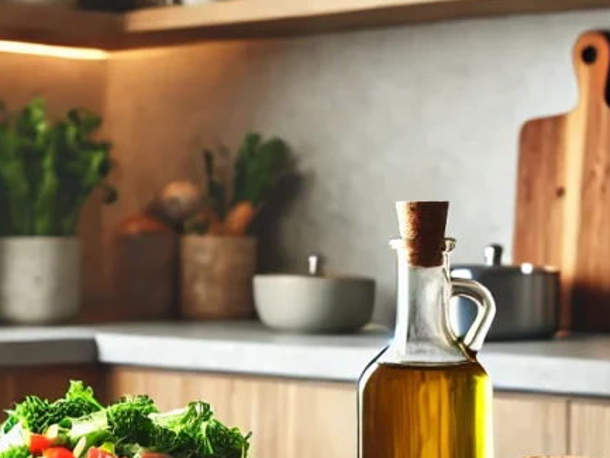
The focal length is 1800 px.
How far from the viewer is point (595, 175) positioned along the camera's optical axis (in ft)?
11.2

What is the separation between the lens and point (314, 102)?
12.9 ft

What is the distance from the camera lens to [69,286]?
371 centimetres

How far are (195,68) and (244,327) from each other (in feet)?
2.71

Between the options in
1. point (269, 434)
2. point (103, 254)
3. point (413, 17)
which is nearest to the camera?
point (269, 434)

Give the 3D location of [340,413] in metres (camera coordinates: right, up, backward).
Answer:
(0.06, -0.31, -3.00)

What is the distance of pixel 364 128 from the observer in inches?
151

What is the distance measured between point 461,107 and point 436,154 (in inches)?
4.4

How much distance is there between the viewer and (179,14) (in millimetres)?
3806

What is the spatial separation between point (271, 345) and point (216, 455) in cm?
188

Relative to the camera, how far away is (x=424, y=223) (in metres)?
1.23

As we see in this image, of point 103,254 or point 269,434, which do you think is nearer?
point 269,434

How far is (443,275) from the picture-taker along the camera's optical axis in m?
1.26

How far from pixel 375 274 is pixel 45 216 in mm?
700

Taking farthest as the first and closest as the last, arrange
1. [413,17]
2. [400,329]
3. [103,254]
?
[103,254], [413,17], [400,329]

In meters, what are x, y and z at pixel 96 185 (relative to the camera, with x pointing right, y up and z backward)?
(-0.43, 0.09, -3.72)

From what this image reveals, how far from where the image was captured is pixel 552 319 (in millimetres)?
3168

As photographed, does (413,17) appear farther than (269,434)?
Yes

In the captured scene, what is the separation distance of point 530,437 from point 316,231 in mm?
1235

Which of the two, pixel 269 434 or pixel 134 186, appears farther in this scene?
pixel 134 186

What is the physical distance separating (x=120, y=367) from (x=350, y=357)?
23.6 inches

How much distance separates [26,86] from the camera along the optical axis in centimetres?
419

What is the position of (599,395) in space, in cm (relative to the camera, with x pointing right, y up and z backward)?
(43, -25, -271)
